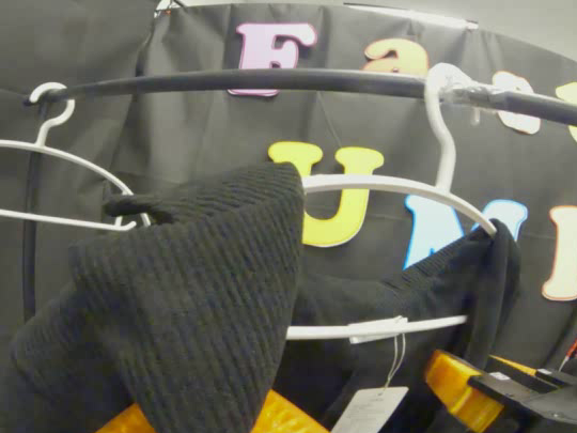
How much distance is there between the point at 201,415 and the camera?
7.3cm

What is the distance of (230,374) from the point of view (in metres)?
0.08

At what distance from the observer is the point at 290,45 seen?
1099 millimetres

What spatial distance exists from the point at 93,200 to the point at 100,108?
0.36 meters

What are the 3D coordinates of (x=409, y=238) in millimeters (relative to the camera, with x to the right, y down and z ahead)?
(347, 73, 927)

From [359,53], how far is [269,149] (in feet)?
1.68

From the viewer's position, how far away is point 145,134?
1040mm

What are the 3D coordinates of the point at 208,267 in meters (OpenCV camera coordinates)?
(-0.023, 0.017, 0.096)

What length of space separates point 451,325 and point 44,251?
3.305ft

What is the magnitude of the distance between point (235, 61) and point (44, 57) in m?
0.69

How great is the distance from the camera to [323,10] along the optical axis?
3.602 feet

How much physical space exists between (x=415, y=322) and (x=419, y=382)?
75 millimetres

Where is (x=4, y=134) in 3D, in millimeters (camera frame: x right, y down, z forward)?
(-724, -246, 637)

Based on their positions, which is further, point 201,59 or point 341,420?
point 201,59

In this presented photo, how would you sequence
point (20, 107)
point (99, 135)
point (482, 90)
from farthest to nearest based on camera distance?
point (99, 135) → point (20, 107) → point (482, 90)

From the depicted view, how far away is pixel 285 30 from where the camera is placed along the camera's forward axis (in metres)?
1.10

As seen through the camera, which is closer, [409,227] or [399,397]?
[399,397]

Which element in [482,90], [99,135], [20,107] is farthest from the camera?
[99,135]

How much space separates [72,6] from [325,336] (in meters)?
1.23

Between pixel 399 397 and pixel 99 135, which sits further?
pixel 99 135

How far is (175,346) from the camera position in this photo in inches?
3.25

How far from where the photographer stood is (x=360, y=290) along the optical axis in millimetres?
266

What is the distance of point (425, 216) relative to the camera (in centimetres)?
91.3
